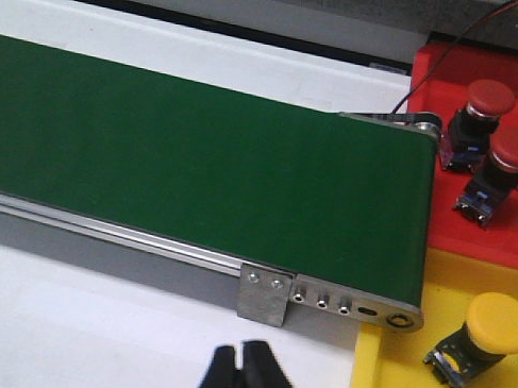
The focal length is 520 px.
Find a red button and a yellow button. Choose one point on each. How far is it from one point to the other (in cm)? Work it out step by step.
Red button: at (489, 97), depth ≈ 41.1 cm
Yellow button: at (499, 322), depth ≈ 29.8 cm
Gap in the image plane ≈ 16.5 cm
Depth gap = 41.1 - 29.8 = 11.3 cm
Straight-line distance = √(gap in the image plane² + depth gap²) = √(16.5² + 11.3²) = 20.0 cm
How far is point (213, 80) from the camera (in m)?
0.527
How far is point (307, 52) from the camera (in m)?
0.562
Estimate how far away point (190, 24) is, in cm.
57.7
